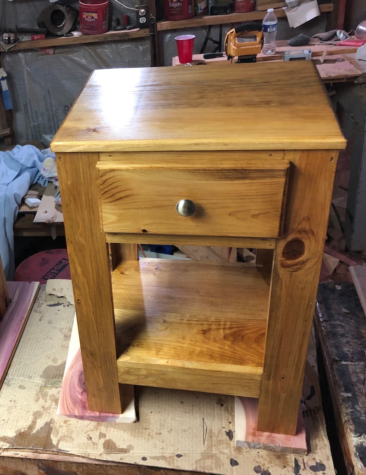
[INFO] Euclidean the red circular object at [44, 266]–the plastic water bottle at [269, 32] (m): 1.31
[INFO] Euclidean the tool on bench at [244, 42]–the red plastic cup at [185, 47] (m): 0.29
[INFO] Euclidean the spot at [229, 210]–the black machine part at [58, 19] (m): 1.98
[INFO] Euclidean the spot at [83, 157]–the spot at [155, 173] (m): 0.17
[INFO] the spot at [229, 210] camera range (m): 1.53
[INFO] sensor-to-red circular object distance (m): 2.54
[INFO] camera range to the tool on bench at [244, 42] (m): 2.51
